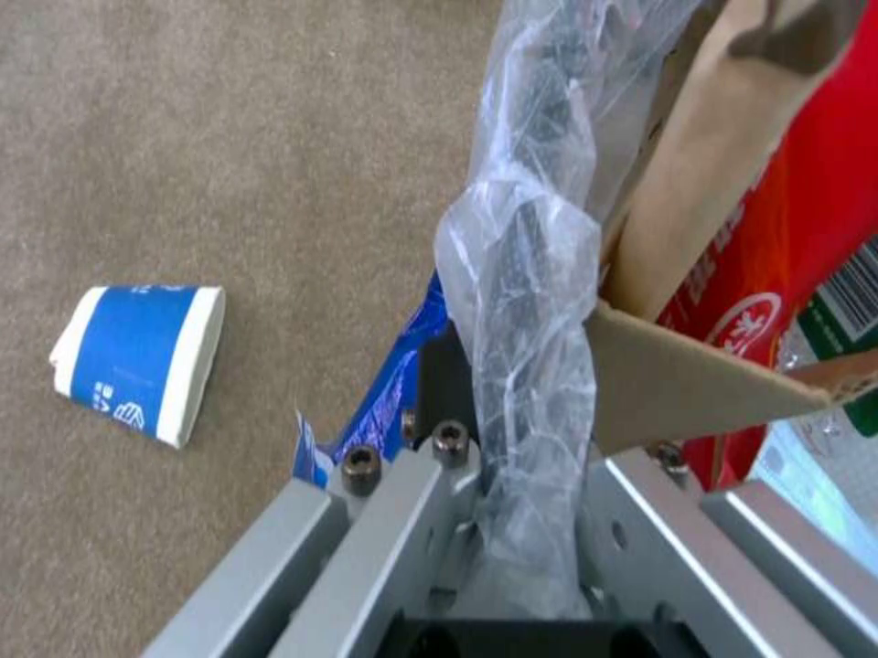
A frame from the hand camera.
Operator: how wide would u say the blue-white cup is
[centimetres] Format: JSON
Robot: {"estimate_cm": 12.3}
